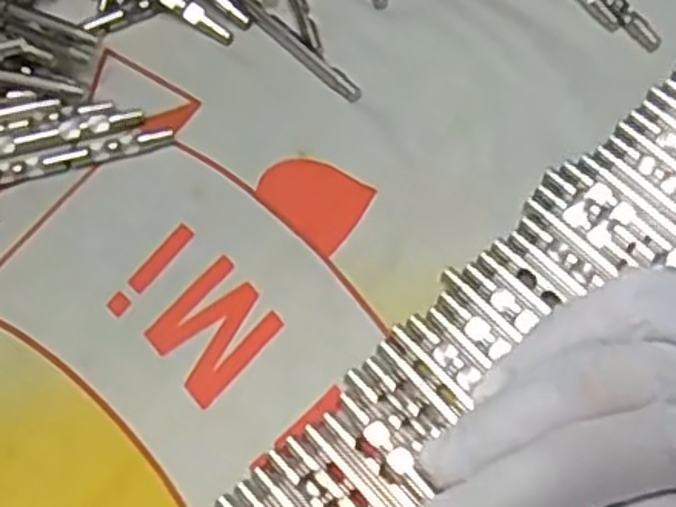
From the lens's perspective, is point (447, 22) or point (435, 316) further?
point (447, 22)

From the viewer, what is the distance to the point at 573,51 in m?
0.31

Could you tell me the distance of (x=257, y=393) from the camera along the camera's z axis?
0.26 metres

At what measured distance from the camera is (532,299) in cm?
26.4

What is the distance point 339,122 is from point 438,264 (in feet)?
0.19

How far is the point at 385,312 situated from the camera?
0.27m

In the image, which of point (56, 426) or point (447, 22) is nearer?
point (56, 426)

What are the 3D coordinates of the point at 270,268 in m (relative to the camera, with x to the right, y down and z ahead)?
(-0.020, 0.005, 0.274)

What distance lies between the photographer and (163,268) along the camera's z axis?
275 mm

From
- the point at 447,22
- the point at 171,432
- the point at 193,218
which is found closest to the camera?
the point at 171,432

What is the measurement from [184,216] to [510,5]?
133 mm

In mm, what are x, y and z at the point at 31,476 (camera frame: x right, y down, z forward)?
(-83, 61, 247)

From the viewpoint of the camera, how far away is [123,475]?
0.25m

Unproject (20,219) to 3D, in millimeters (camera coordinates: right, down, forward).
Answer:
(-98, -10, 282)

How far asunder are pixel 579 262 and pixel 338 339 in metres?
0.07

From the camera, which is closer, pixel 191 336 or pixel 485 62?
pixel 191 336

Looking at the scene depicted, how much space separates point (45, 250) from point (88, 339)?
33mm

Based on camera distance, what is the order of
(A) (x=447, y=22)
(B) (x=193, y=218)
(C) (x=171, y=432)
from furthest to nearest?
(A) (x=447, y=22), (B) (x=193, y=218), (C) (x=171, y=432)

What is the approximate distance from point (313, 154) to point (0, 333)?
0.11 meters

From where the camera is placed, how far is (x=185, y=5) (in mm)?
309

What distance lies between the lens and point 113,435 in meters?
0.25

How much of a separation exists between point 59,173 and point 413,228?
112mm

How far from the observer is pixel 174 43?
30.8 centimetres
